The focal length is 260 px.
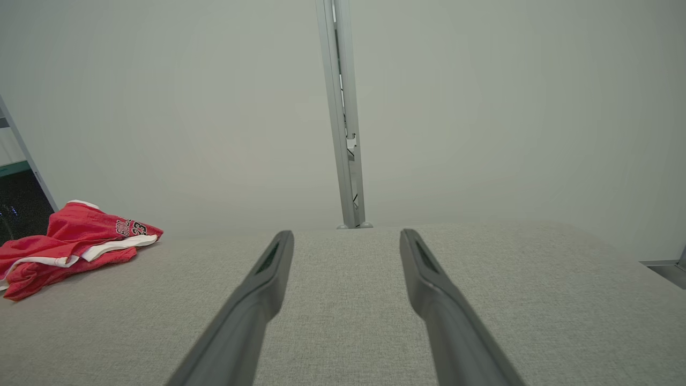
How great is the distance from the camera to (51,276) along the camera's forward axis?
40.6 cm

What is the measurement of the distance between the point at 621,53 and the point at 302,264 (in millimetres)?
836

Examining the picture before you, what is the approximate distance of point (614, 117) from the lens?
1.992 ft

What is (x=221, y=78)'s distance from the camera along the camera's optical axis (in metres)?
0.660

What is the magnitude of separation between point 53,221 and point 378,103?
0.698m

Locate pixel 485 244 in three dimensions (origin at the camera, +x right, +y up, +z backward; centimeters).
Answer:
(21.3, -4.2, -39.0)

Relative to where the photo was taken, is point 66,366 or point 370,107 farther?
point 370,107

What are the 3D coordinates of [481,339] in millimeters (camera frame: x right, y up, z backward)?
(32, -29, -61)

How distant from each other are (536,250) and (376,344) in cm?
27.9

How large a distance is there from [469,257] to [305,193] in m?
0.512

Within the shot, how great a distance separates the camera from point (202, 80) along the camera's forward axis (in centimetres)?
66.5

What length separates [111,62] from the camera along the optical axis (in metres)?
0.662

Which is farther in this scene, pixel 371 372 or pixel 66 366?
pixel 66 366

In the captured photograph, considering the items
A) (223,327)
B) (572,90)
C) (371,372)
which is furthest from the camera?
(572,90)

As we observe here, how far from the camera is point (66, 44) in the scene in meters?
0.648

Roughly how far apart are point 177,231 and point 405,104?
2.620 feet

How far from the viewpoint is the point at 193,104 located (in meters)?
0.692

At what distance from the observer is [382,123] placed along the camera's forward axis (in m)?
0.677

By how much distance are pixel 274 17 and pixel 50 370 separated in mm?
718

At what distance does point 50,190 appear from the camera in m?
0.840

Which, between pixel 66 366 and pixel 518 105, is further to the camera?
pixel 518 105

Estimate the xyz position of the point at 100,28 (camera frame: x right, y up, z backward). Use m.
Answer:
(-0.612, 0.477, -0.629)

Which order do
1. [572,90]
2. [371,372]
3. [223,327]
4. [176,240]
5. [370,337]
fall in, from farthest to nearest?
[572,90] > [176,240] > [370,337] > [371,372] > [223,327]
